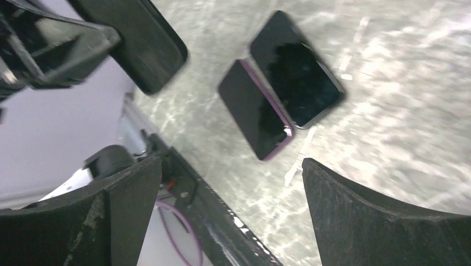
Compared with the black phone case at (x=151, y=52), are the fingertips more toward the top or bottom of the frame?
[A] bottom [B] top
[A]
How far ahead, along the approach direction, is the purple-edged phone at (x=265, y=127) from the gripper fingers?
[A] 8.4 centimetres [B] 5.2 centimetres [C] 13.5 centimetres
[C]
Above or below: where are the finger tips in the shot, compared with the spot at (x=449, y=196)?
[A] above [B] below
[A]
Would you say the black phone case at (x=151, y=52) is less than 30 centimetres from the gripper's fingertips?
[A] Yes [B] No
[A]
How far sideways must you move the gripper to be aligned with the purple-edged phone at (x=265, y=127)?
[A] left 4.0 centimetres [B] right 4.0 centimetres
[B]
